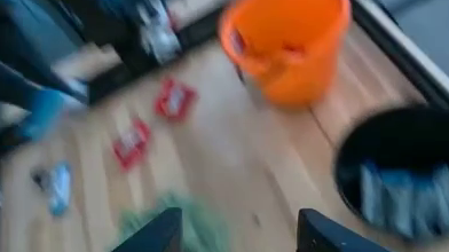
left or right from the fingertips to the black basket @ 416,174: Right.
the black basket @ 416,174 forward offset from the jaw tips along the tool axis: 32 cm.
